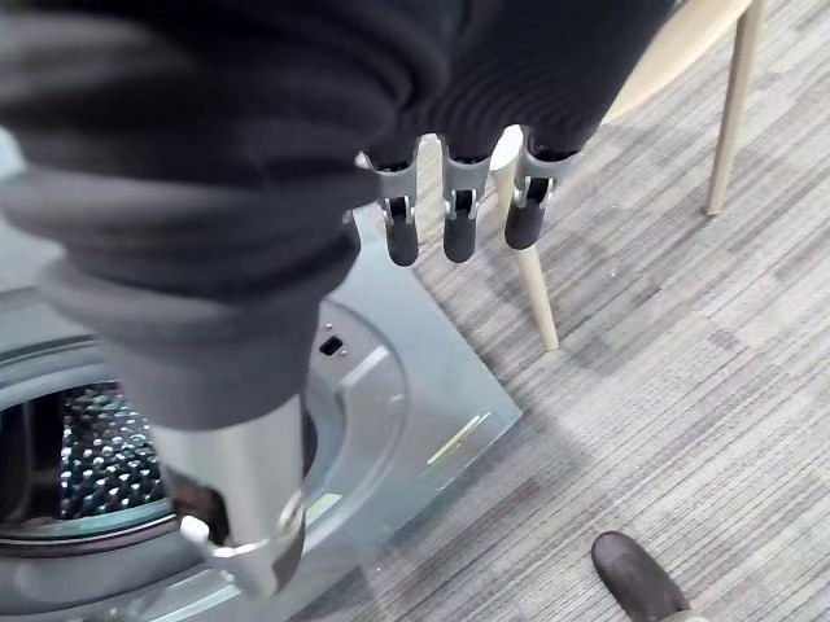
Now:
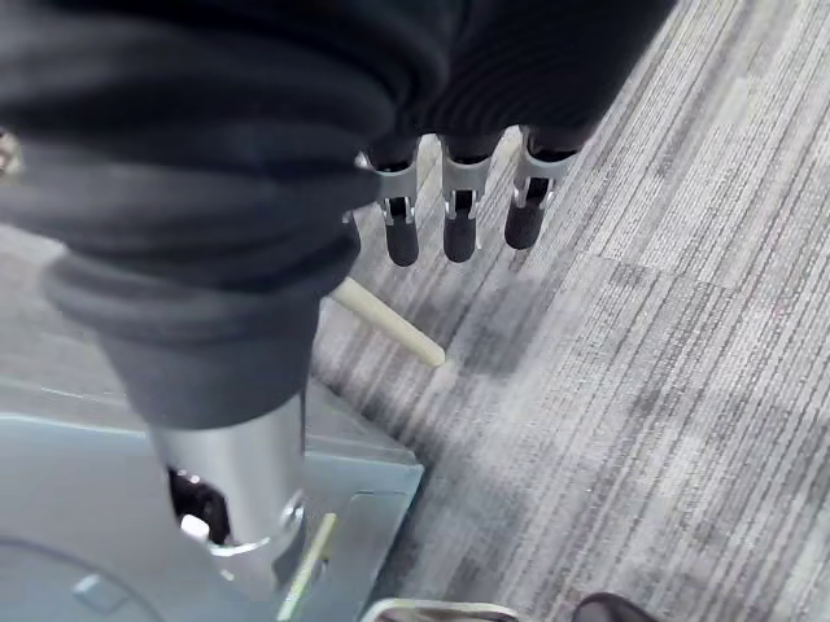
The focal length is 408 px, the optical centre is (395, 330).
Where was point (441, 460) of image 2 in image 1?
[532, 414]
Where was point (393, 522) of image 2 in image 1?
[487, 443]
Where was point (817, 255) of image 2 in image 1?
out of view
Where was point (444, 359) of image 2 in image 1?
[557, 346]
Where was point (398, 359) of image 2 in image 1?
[516, 335]
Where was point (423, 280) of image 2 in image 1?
[557, 283]
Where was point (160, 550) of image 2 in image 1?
[428, 390]
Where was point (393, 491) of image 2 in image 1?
[504, 419]
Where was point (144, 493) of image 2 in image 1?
[443, 358]
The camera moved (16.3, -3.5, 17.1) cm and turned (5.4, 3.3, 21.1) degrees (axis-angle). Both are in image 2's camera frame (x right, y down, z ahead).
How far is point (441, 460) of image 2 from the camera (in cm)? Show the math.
Same point in image 1: (532, 414)
Lens distortion: small
Corrected for the turn = (532, 414) rotated by (-5.4, -3.3, -21.1) degrees = (537, 401)
Shift in x = 537 - 441 = 96 px
Pixels from centre = 537 - 395 = 142 px
Depth = (focal length · move right - pixels from centre · move ahead) / shift = (408 · 16.3 - 142 · 17.1) / 96 = (6650.4 - 2428.2) / 96 = 4222.2 / 96 = 44.0 cm
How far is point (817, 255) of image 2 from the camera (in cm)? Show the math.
Same point in image 1: out of view, so can't triangulate
Depth by eye ≈ 34.8 cm
